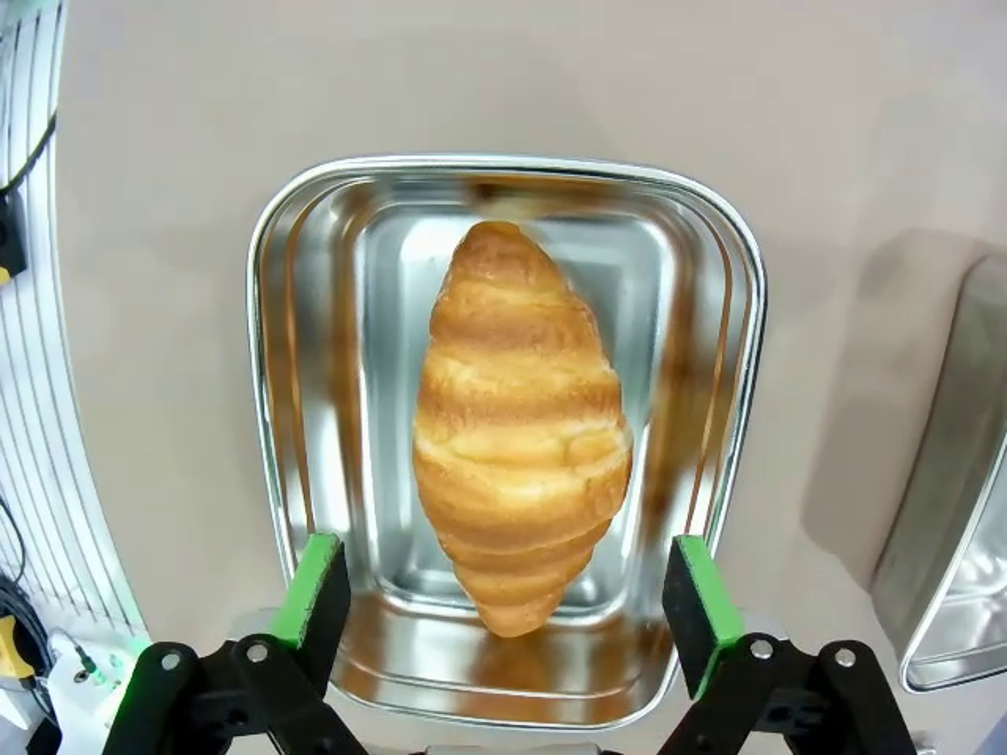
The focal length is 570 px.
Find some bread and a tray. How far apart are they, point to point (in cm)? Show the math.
Bread: pixel (523, 439), depth ≈ 15.2 cm
Tray: pixel (354, 243), depth ≈ 17.5 cm
Gap in the image plane ≈ 8.1 cm
Depth gap = 17.5 − 15.2 = 2.3 cm
Total distance = √(gap in the image plane² + depth gap²) = √(8.1² + 2.3²) = 8.4 cm
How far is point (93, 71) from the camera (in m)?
0.165
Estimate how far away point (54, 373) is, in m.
0.376
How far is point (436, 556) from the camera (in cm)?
22.1
